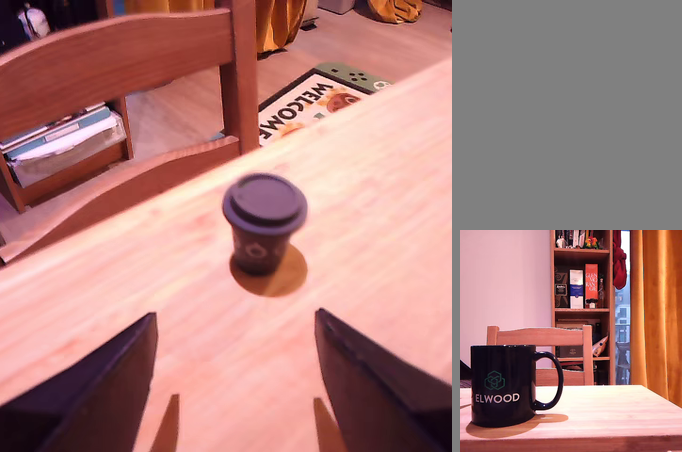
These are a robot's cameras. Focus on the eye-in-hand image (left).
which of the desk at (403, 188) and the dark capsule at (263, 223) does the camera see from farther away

the desk

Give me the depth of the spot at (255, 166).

26cm

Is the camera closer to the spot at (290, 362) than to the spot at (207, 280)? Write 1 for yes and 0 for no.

1

